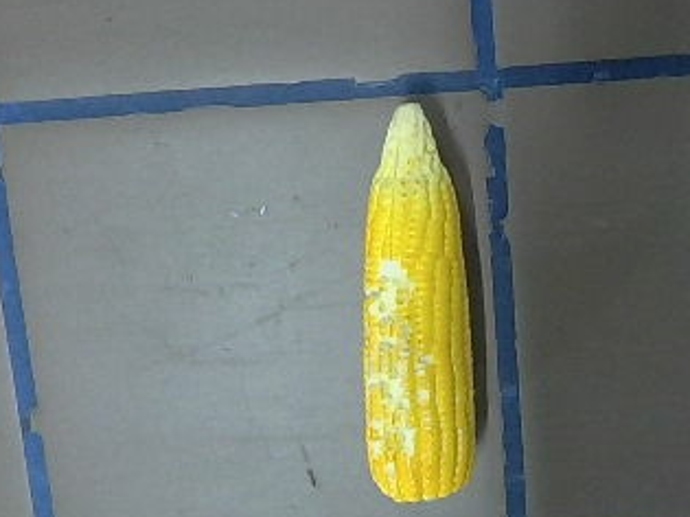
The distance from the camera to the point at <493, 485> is 0.522 m.
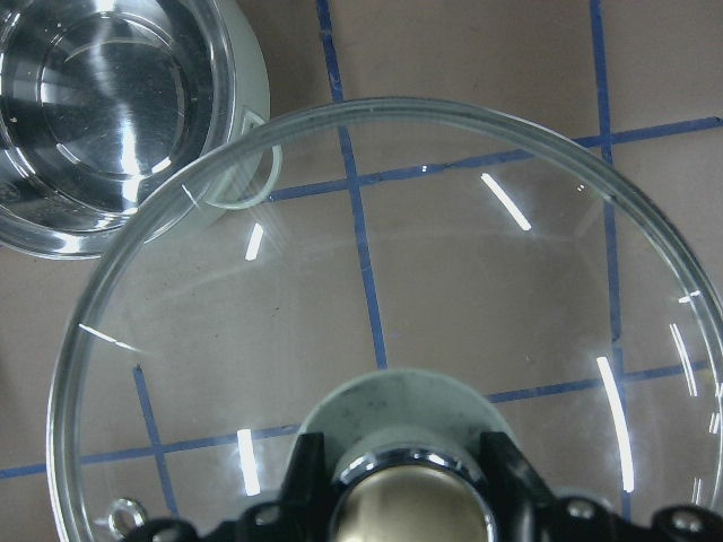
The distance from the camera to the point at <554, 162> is 0.190 m.
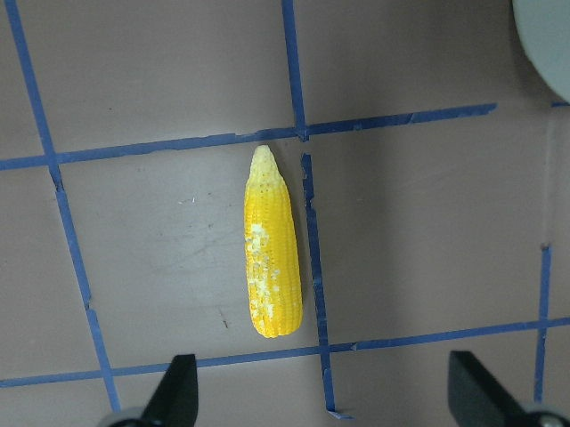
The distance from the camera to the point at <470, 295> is 0.443 m.
